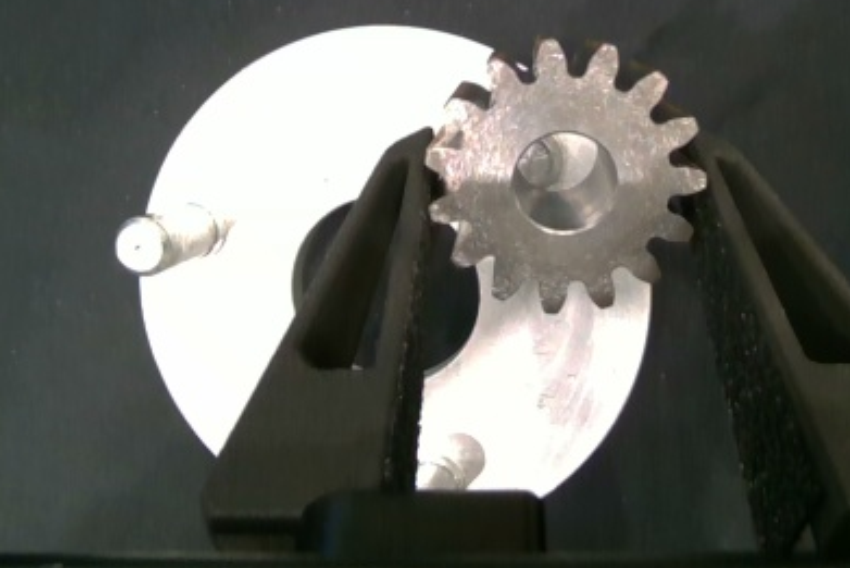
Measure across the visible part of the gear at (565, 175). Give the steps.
Physical size ≈ 3.6 cm
Endpoints: (549, 39), (578, 281)
Size in pixels = √((578 − 549)² + (281 − 39)²) = 244 px
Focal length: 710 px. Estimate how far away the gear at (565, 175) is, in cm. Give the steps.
Distance = focal length × physical size / size in pixels = 710 × 3.6 / 244 = 10.5 cm
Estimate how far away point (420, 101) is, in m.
0.174
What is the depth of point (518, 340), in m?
0.179
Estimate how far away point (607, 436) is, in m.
0.189
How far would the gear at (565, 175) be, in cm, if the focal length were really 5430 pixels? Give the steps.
Distance = focal length × physical size / size in pixels = 5430 × 3.6 / 244 = 80.1 cm
